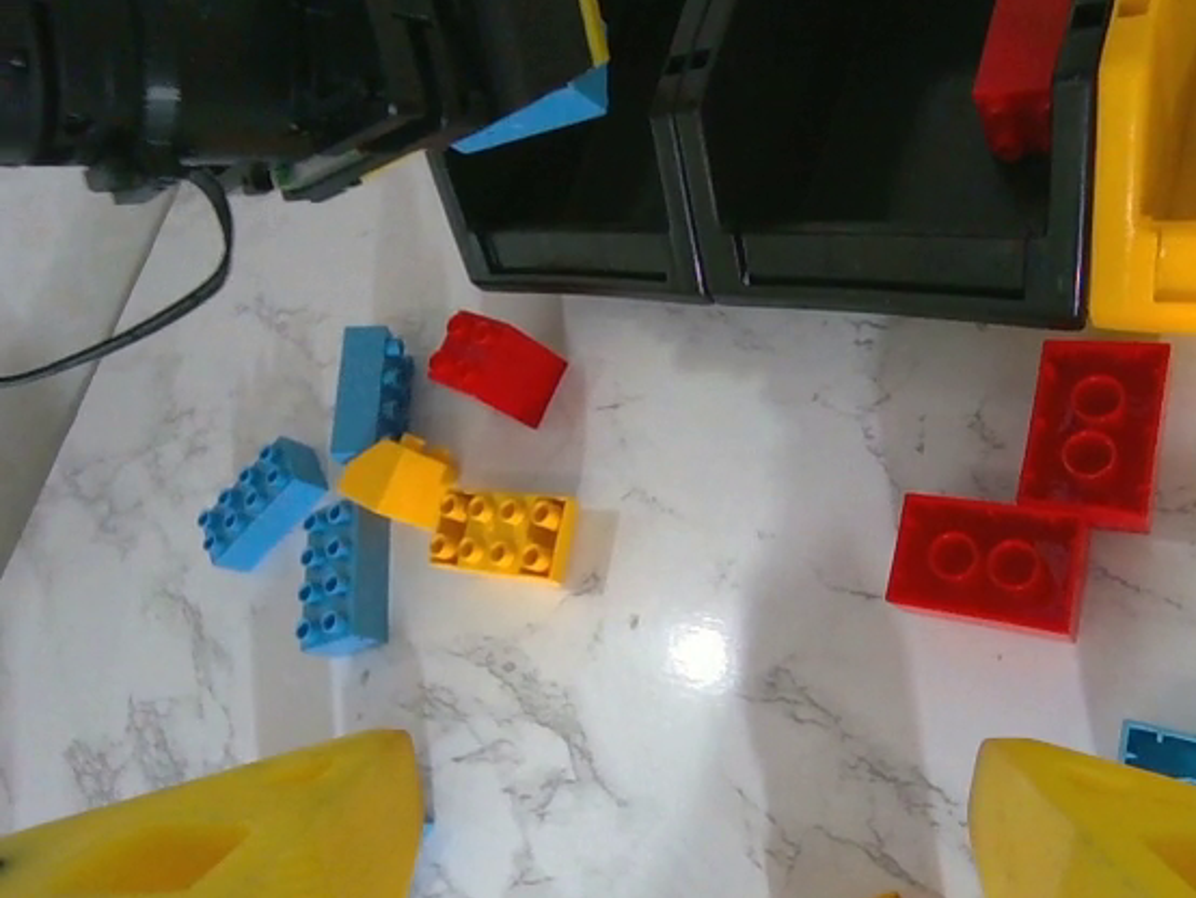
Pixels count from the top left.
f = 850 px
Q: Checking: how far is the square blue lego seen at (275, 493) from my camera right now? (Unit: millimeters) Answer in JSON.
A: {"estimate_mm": 398}
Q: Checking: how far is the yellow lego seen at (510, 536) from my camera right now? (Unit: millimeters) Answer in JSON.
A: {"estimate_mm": 318}
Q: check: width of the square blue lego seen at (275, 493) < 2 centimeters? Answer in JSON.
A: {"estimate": false}
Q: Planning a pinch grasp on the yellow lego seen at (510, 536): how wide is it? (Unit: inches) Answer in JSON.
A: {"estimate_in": 1.2}
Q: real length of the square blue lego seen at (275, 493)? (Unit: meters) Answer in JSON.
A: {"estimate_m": 0.068}
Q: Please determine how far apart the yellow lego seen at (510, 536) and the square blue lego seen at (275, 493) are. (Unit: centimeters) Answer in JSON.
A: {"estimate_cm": 15.1}
